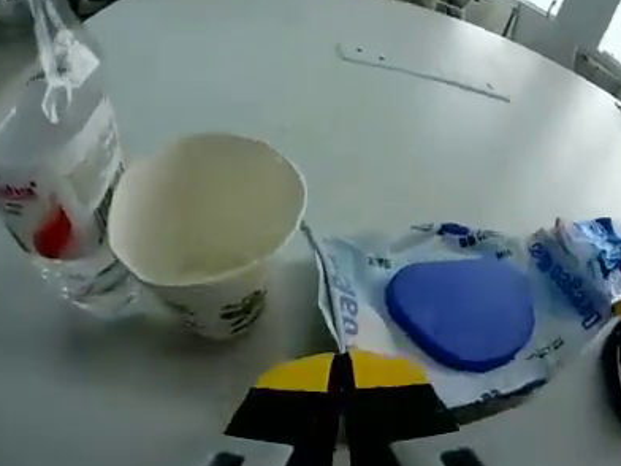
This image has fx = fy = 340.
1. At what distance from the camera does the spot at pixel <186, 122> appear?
Maybe 0.262 meters.
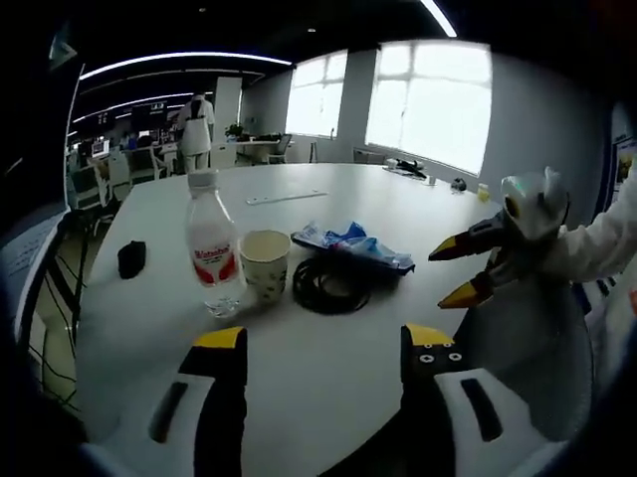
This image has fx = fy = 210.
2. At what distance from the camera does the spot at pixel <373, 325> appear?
Maybe 0.255 meters.
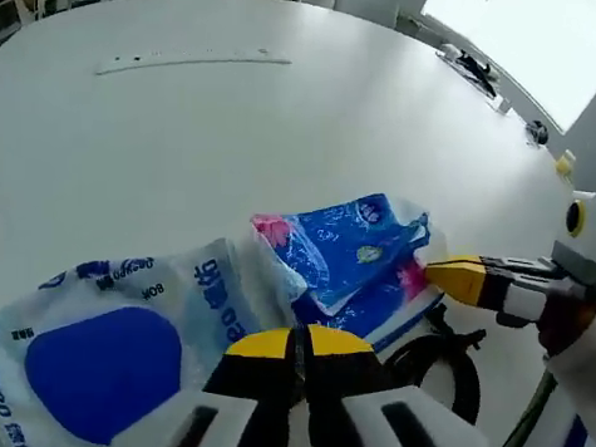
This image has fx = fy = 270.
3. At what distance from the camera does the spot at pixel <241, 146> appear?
Maybe 0.228 meters.
